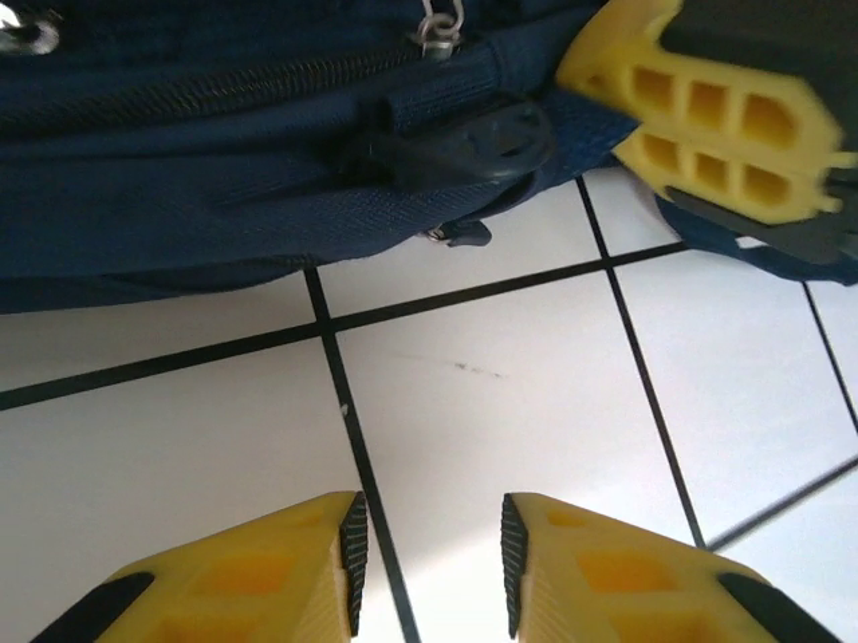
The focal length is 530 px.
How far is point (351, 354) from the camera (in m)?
0.140
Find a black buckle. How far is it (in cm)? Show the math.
Position in the image: (496, 144)
Opposite edges: (386, 170), (549, 126)
Span in the image = sqrt((549 - 386)^2 + (170 - 126)^2) = 169 px
Real span ≈ 3.1 cm
Distance from the camera = focal length * real span / span in the image = 530 * 3.1 / 169 = 9.7 cm
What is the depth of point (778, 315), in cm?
20.8
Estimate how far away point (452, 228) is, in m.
0.153
